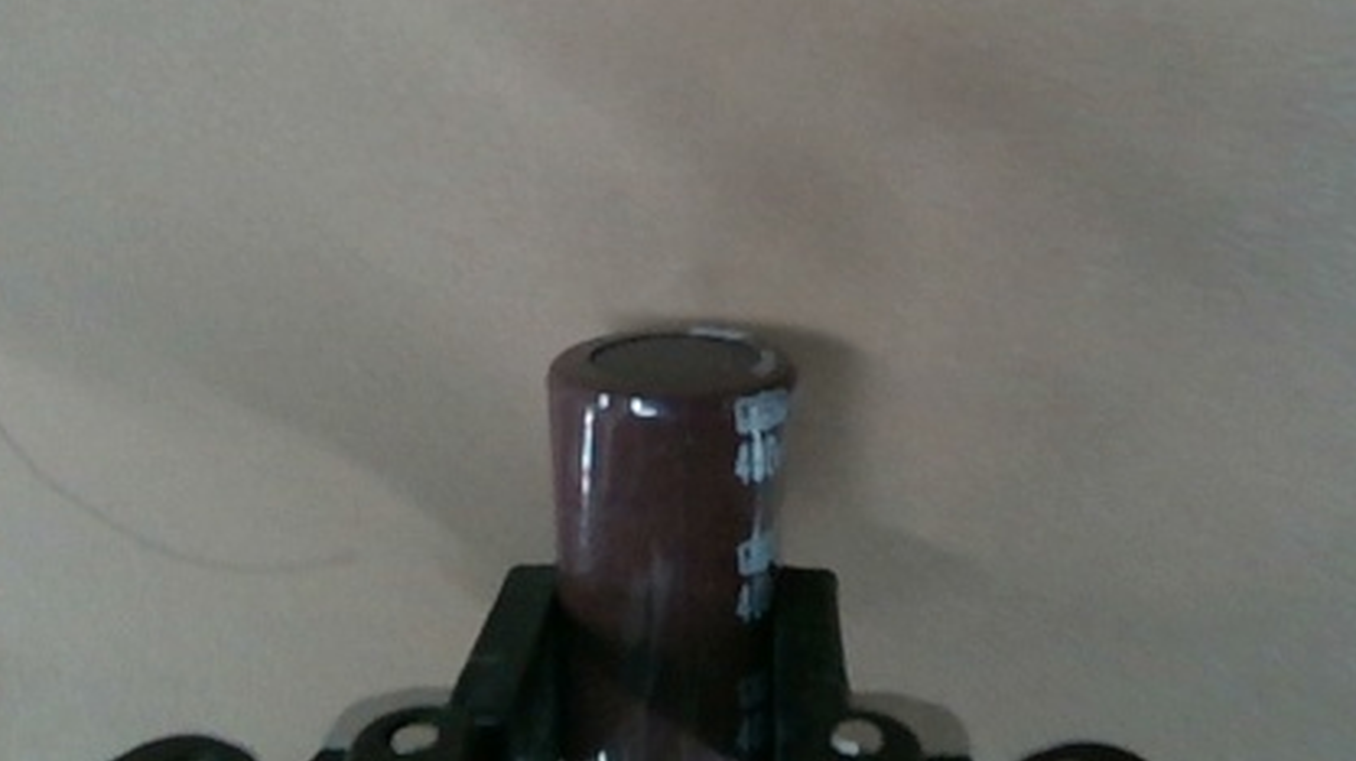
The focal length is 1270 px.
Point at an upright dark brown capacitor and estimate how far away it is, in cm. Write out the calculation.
Pixel: (668, 587)
Edges: (564, 611), (765, 611)
Size in pixels = 765 − 564 = 201 px
Physical size ≈ 2.4 cm
Depth = focal length × physical size ÷ size in pixels = 1270 × 2.4 ÷ 201 = 15.2 cm
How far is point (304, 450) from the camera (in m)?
0.183
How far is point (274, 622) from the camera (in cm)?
19.3
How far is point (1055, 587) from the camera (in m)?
0.174
